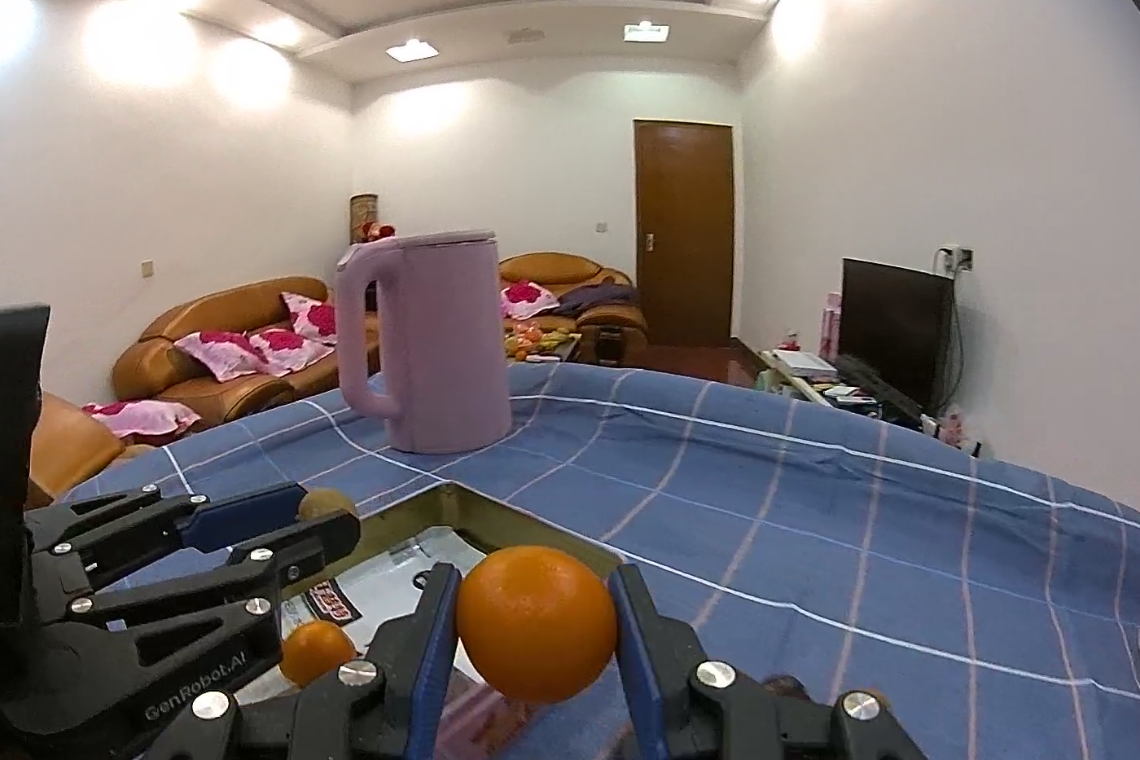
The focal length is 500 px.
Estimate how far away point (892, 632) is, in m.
0.227
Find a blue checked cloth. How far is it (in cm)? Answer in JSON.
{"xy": [826, 547], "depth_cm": 31.2}
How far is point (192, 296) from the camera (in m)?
2.437
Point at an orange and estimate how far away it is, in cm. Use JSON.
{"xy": [536, 617], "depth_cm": 9.9}
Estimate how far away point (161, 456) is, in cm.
41.9
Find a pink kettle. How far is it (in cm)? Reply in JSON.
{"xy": [445, 400], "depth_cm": 48.0}
